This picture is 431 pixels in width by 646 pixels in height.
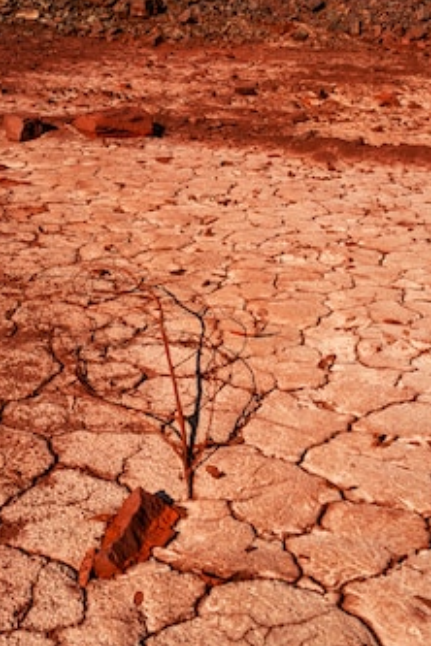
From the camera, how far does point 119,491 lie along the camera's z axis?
2460mm

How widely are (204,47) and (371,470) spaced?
8756mm

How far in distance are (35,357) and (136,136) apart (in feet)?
11.6

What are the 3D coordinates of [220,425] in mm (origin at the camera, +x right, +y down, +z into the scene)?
(15, 300, 2782)

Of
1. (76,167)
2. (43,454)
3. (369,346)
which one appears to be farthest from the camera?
(76,167)

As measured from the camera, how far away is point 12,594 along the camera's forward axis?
209 cm

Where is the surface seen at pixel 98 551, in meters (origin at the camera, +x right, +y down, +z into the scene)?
(-0.27, 0.52, 2.20)

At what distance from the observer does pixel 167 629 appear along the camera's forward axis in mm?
2008

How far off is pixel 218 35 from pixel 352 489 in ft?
30.6

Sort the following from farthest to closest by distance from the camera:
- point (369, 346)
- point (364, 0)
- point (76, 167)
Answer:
point (364, 0) > point (76, 167) > point (369, 346)

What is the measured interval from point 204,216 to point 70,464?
2.36m

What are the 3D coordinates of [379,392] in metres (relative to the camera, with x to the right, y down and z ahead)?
(0.52, 0.22, 2.99)

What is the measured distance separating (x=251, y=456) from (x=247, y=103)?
5.49m

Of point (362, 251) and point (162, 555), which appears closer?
point (162, 555)

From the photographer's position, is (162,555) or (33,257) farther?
(33,257)

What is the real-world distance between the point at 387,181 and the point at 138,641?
13.0 feet

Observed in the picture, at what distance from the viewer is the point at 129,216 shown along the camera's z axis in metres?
4.67

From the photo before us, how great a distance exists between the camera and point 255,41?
10.9m

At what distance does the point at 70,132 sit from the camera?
641 cm

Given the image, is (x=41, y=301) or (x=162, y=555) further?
(x=41, y=301)

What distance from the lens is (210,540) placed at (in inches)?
89.9

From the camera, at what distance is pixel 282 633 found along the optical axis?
201cm

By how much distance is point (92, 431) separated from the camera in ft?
8.94
